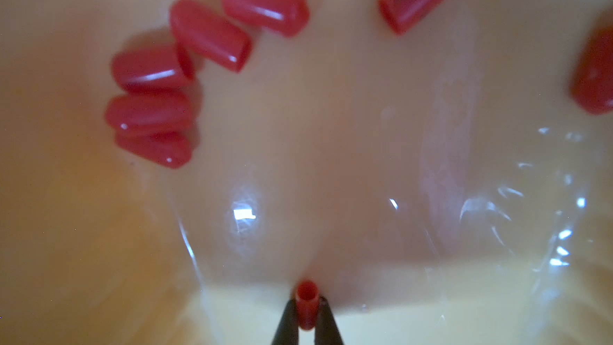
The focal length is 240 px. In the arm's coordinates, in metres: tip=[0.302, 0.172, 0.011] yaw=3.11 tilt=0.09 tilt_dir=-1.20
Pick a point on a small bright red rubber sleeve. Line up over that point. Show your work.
Small bright red rubber sleeve: at (208, 34)
Where the gripper would land: (306, 314)
Offset right in the picture ≈ -0.023 m
Offset up in the picture ≈ 0.090 m
Picture right, in the arm's axes = (cos(yaw), sin(yaw)) = (cos(3.11), sin(3.11)) = (-1.000, 0.032)
Picture up, in the arm's axes = (-sin(yaw), cos(yaw)) = (-0.032, -1.000)
Move = offset right × picture right + offset up × picture up = -0.023 × (-1.000, 0.032) + 0.090 × (-0.032, -1.000) = (0.020, -0.091) m
Goal = tip + move = (0.302, 0.172) + (0.020, -0.091) = (0.322, 0.081) m
Distance to move = √(0.020² + (-0.091)²) = 0.093 m
Already lined up (within 0.02 m)? 0.093 ≥ 0.02, so no
